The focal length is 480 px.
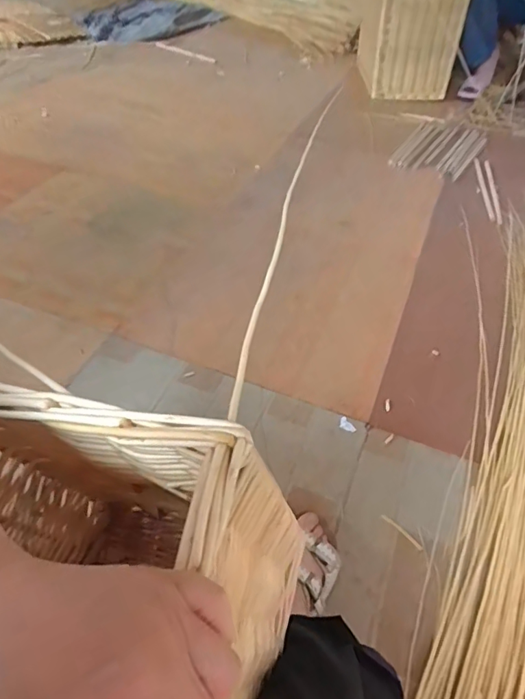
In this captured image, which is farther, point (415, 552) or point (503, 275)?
point (503, 275)

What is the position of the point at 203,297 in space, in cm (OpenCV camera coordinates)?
(-14.5, -12.7, 117.5)

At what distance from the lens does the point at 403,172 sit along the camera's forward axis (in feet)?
5.080

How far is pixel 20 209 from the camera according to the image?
1.348m

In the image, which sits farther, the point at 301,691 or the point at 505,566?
the point at 505,566

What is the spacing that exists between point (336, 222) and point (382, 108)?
2.502ft

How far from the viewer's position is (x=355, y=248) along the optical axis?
1345 mm

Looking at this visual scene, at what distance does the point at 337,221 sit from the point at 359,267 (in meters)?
0.233

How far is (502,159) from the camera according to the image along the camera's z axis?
5.129ft

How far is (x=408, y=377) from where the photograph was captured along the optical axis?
1.004 metres

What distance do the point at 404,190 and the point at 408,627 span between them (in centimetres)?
122.8

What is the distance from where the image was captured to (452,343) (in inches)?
41.81

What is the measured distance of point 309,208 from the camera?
1.470 metres

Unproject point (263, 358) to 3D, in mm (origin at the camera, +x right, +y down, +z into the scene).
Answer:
(2, 19, 1021)

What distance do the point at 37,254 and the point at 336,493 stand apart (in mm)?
912

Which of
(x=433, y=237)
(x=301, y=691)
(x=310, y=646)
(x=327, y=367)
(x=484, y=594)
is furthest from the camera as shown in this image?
(x=433, y=237)

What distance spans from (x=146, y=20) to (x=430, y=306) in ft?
7.132

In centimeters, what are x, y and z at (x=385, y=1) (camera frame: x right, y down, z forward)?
(41.9, -118.8, 165.1)

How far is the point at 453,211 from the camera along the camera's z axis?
139.4 cm

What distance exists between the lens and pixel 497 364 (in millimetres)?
1010

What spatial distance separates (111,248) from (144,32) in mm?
1676

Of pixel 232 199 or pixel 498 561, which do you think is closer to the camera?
pixel 498 561

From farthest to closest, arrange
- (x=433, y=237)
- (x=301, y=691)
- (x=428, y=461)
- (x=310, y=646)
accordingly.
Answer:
(x=433, y=237), (x=428, y=461), (x=310, y=646), (x=301, y=691)
